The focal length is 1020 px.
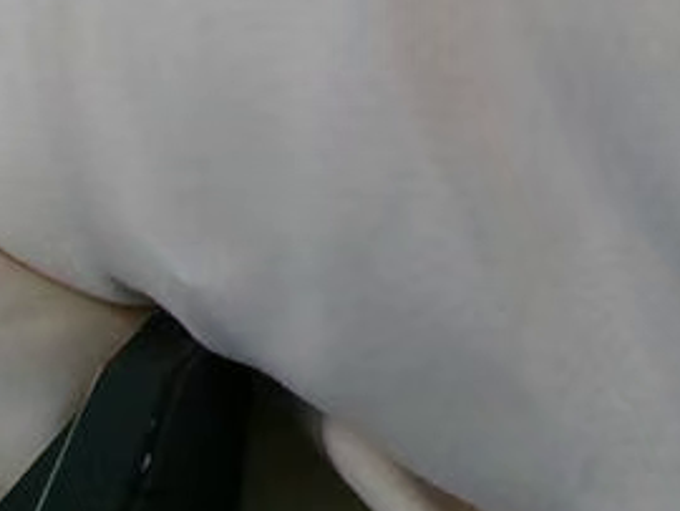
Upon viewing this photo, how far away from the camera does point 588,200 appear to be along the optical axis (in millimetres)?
55

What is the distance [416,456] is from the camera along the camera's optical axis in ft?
0.246

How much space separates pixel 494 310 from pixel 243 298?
2.4cm

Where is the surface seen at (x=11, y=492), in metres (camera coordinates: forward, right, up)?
(0.082, -0.024, -0.018)

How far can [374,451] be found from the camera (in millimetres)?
83

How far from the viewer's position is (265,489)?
9.8 cm

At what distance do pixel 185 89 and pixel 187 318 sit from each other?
23 mm

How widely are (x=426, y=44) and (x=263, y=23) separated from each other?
0.013 m

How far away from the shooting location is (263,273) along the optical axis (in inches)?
2.91

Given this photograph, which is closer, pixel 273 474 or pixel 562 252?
pixel 562 252

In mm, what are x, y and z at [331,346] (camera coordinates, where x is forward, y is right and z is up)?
(72, 0, -6)

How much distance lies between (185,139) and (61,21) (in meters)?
0.018

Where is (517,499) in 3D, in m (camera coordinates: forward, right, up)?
(0.065, 0.011, -0.015)

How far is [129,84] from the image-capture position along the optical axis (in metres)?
0.076

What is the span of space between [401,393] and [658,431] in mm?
18

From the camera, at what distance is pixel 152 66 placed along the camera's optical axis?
7.3 centimetres

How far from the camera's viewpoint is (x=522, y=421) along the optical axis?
6.1cm

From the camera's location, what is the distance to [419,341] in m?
0.065

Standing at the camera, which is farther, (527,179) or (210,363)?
(210,363)

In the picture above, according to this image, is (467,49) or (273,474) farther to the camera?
(273,474)
